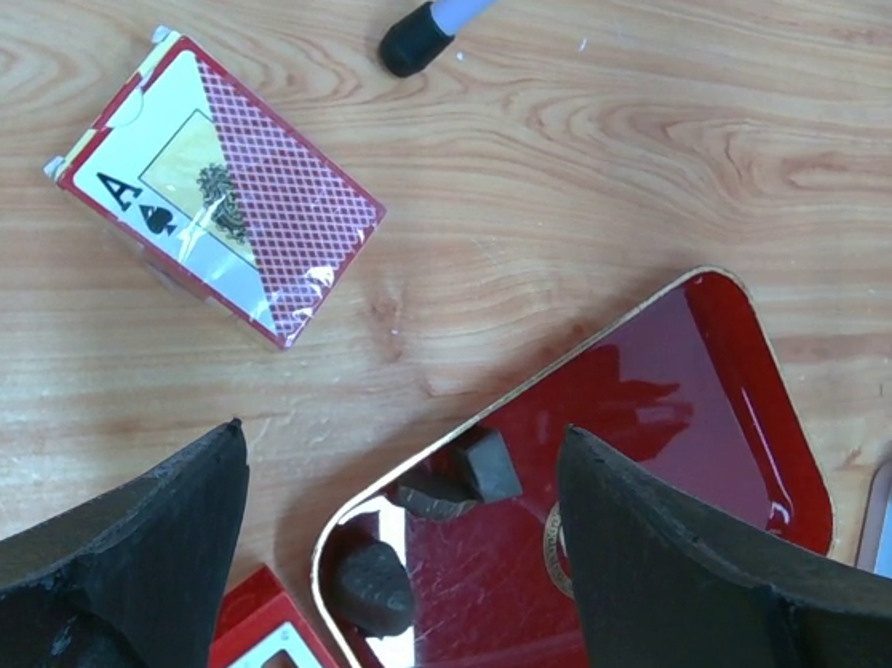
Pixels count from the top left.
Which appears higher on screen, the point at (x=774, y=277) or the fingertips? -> the point at (x=774, y=277)
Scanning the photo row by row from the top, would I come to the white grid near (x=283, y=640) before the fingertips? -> no
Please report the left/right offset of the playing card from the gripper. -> 0.071 metres to the left
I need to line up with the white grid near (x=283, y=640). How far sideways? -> 0.039 metres to the left
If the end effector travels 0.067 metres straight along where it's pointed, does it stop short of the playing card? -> yes
